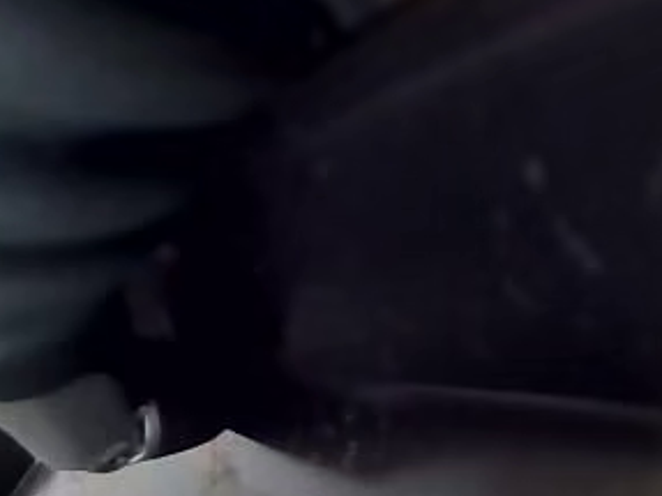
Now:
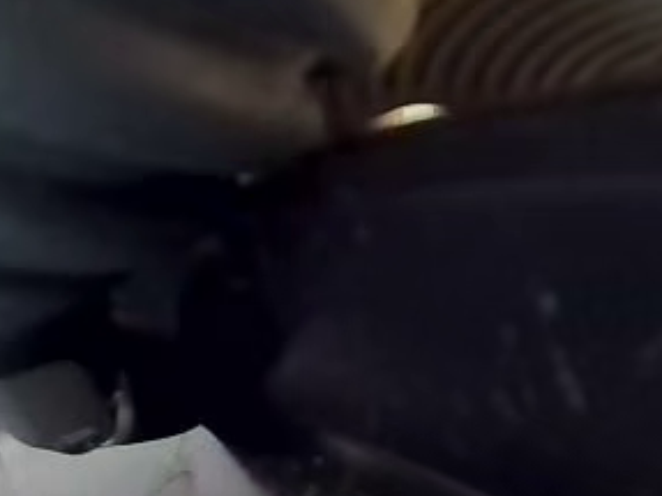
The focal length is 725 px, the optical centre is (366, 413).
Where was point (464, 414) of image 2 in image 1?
moved
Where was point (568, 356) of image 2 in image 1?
moved
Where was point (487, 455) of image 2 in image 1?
moved
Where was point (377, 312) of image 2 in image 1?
moved
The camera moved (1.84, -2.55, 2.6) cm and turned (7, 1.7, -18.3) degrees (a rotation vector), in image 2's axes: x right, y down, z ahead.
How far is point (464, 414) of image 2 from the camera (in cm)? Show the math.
In image 1: it moved, so can't triangulate
Estimated depth ≈ 7.2 cm
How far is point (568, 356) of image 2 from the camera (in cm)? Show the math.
In image 1: it moved, so can't triangulate
Estimated depth ≈ 6.5 cm
